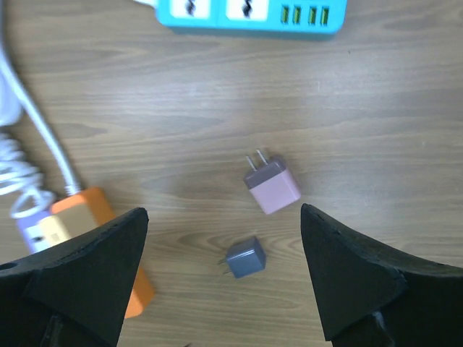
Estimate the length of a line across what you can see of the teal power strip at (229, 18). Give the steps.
True size ≈ 15.7 cm
Edges: (158, 18), (343, 18)
Apparent size = 343 − 158 = 185 px
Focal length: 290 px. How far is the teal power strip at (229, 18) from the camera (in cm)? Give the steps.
Distance from the camera = focal length × true size ÷ apparent size = 290 × 15.7 ÷ 185 = 24.6 cm
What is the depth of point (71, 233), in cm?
27.7
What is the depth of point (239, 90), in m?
0.282
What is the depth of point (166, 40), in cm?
28.3
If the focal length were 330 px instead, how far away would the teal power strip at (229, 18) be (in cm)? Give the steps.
Distance from the camera = focal length × true size ÷ apparent size = 330 × 15.7 ÷ 185 = 28.0 cm
